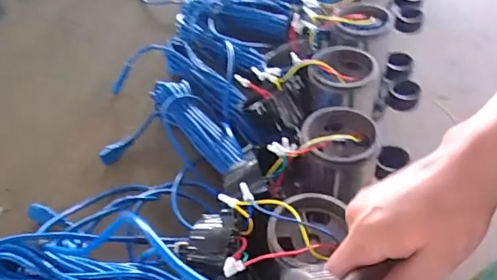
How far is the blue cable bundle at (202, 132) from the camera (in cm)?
80.5
